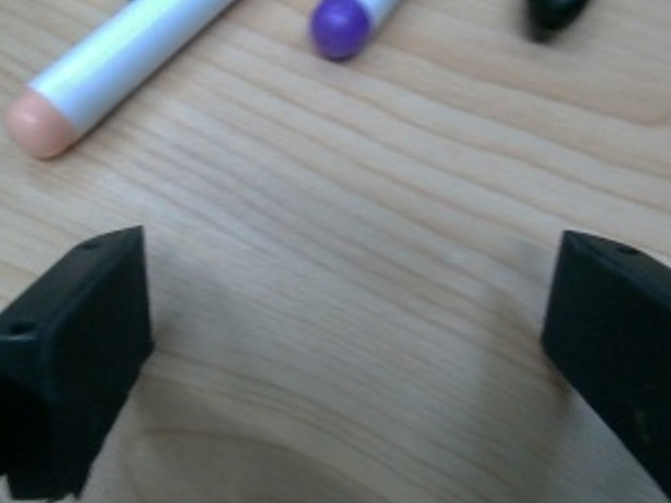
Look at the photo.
Measured in 3D, the distance from pixel 394,296 to the peach-capped marker at 142,45 is 8 centimetres.
Measured in 3D, the distance from pixel 38,437 to pixel 642,1 is 18 centimetres.
Measured in 3D, the distance from pixel 476,53 to pixel 501,204 is 5 centimetres.
Measured in 3D, the distance from pixel 605,256 to pixel 625,472 is 4 centimetres.
Between the peach-capped marker at 142,45 and pixel 642,1, the lens is nearest to the peach-capped marker at 142,45.
